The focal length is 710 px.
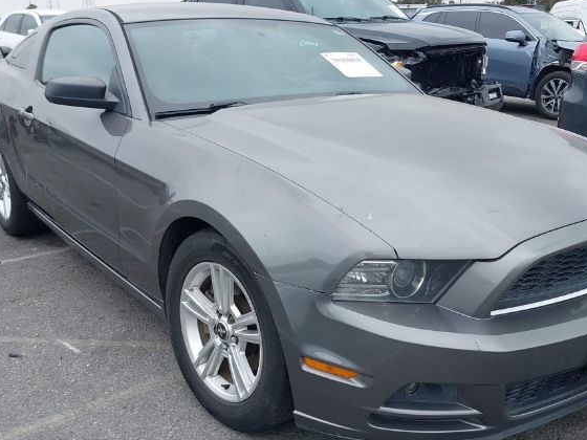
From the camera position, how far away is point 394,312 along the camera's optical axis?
2.05 meters

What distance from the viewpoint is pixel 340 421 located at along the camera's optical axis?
2179 millimetres

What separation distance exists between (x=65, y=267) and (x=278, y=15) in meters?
1.96

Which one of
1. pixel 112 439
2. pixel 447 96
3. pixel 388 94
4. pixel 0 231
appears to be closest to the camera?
pixel 112 439

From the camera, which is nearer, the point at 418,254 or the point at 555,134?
the point at 418,254

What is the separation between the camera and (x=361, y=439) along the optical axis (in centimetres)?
217

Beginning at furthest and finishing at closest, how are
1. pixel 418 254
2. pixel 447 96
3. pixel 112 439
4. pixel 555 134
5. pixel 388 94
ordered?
pixel 447 96 > pixel 388 94 > pixel 555 134 > pixel 112 439 > pixel 418 254

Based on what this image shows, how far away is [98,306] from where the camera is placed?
12.5ft

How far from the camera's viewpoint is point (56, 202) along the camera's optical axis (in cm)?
385

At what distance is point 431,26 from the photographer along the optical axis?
8.21 meters

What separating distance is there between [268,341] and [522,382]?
0.80 meters

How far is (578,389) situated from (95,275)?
2.90 m

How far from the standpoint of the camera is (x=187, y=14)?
366cm

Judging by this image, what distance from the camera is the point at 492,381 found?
2.03 metres

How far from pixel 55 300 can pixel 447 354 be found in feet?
8.43

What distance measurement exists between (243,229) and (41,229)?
9.97ft

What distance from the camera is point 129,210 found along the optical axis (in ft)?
9.85

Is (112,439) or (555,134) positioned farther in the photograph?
(555,134)

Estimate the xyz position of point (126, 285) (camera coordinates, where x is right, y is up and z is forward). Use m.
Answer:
(-0.75, -0.30, 3.23)

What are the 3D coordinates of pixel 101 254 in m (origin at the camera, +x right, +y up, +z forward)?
(-0.91, -0.16, 3.42)

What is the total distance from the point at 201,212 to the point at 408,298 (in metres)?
0.83

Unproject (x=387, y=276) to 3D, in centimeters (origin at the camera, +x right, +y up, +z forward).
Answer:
(27, -16, 207)

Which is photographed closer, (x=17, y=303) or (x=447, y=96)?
(x=17, y=303)
